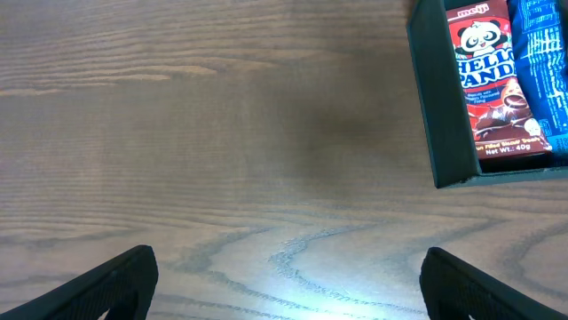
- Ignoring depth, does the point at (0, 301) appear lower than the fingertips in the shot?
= yes
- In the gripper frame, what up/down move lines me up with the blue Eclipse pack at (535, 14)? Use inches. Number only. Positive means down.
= -3.0
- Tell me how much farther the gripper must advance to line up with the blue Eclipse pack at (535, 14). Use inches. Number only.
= 7.3
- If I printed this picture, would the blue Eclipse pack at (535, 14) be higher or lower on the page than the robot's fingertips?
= higher
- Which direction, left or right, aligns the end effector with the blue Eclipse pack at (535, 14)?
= right
